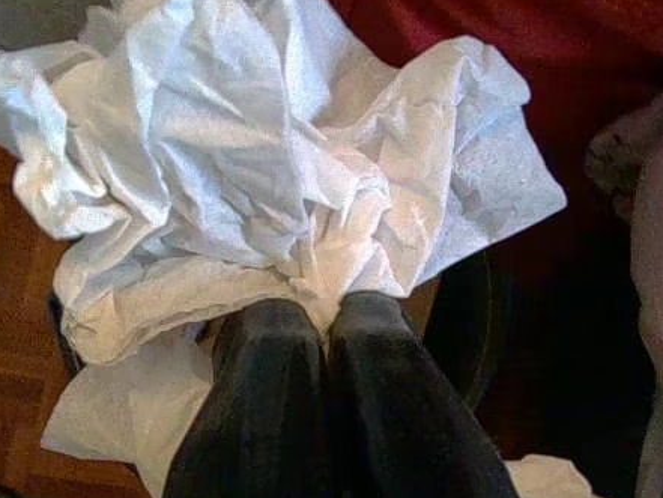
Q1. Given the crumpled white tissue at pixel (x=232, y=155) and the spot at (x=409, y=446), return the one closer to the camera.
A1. the spot at (x=409, y=446)

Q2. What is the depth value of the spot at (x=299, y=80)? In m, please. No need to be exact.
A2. around 0.11 metres

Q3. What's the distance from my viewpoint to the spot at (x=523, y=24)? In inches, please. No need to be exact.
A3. around 13 inches

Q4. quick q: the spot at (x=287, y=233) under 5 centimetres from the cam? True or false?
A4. false

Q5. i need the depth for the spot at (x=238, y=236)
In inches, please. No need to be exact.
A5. around 4 inches

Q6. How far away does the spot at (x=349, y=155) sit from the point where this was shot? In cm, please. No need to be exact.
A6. around 11 centimetres

